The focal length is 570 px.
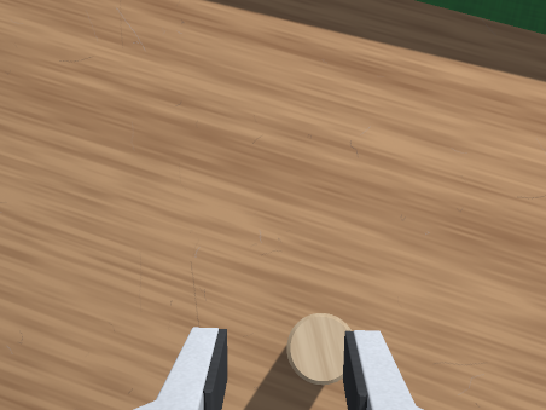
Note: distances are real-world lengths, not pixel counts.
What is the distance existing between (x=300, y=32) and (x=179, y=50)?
6.2cm

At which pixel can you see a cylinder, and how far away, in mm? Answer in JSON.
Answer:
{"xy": [318, 348], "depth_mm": 187}

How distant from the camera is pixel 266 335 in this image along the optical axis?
25.4cm

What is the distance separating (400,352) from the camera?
25.0 cm

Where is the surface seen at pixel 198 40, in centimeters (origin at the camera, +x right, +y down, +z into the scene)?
(-3.8, -8.3, 29.2)

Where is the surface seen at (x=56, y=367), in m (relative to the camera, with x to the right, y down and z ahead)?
(-0.098, 0.073, 0.255)

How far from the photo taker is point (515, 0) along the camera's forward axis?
0.291 meters

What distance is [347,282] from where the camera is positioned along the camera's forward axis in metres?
0.259

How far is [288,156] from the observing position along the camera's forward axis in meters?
0.275

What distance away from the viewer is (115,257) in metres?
0.266

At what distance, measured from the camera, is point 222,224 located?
268 millimetres

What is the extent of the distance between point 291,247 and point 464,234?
0.079m

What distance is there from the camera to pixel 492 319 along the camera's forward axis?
25.2 centimetres

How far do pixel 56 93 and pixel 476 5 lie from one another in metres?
0.217
